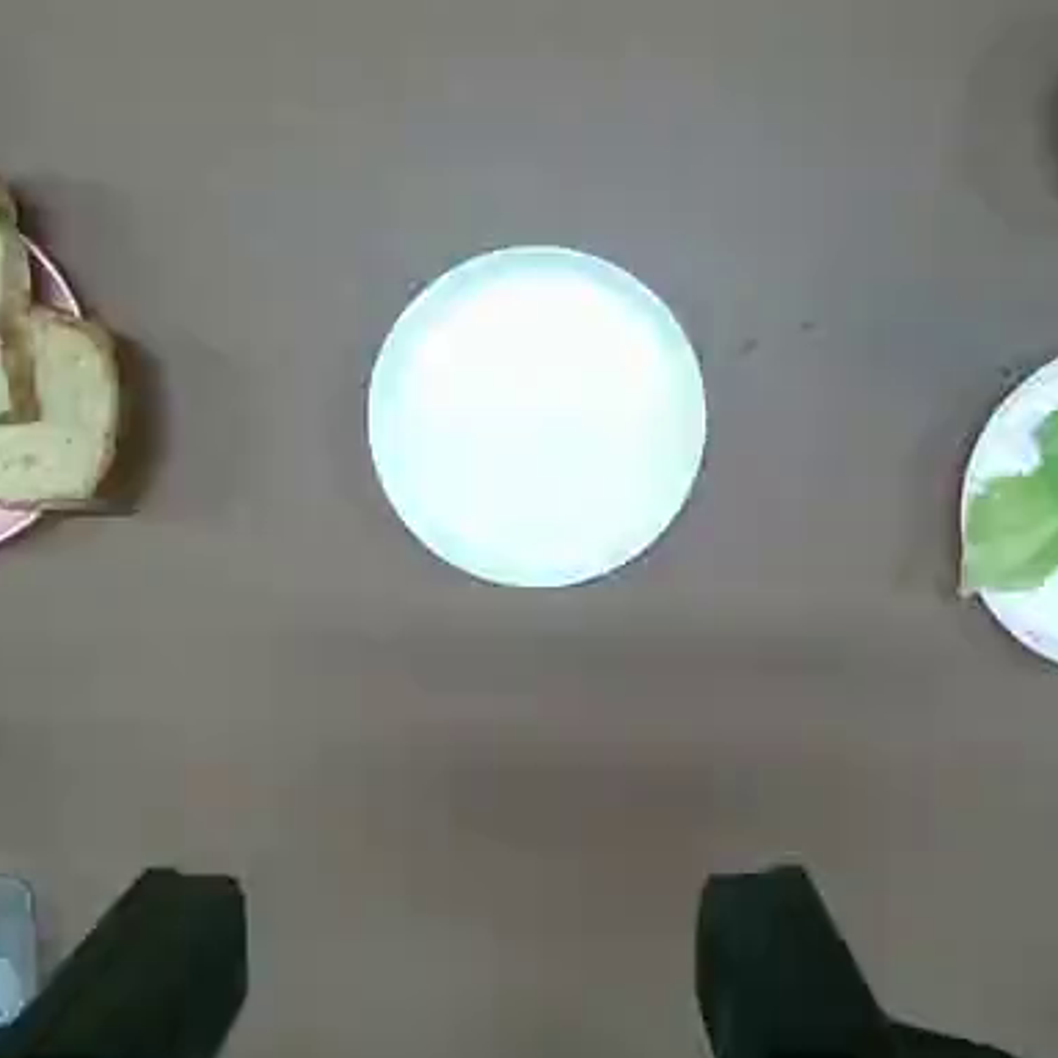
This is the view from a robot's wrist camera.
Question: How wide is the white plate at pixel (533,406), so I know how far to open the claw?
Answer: Probably around 0.185m.

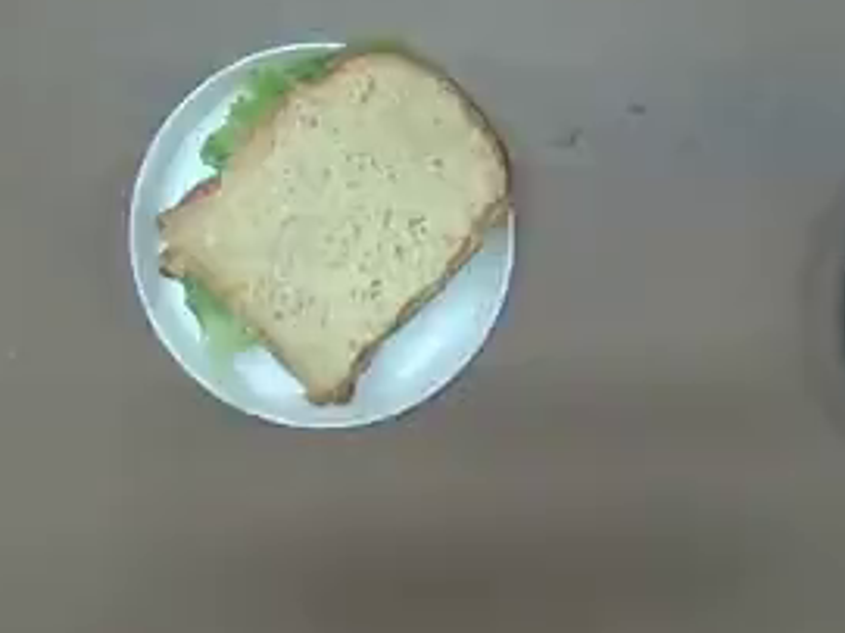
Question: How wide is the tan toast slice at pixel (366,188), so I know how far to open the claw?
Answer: Probably around 0.139m.

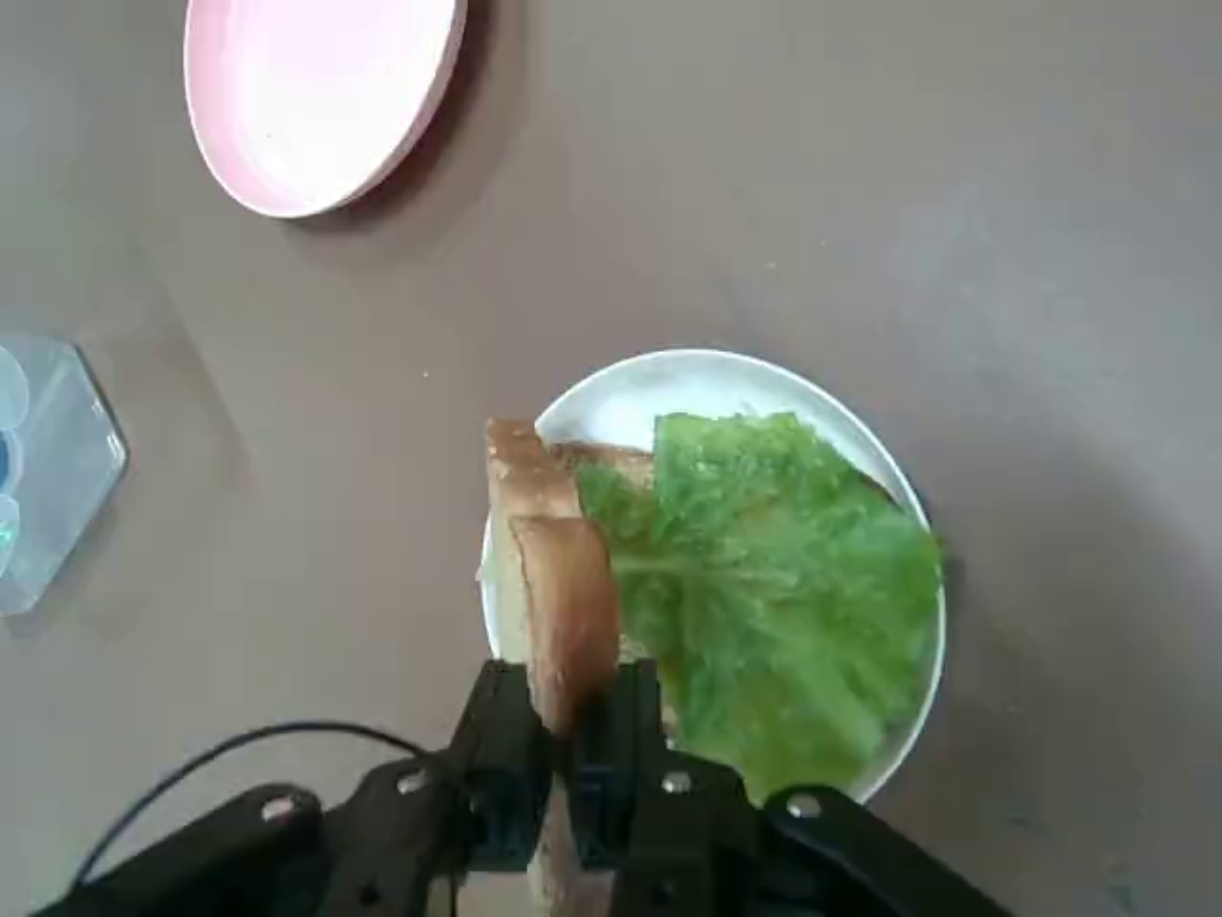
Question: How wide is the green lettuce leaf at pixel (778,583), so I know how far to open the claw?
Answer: Probably around 0.096m.

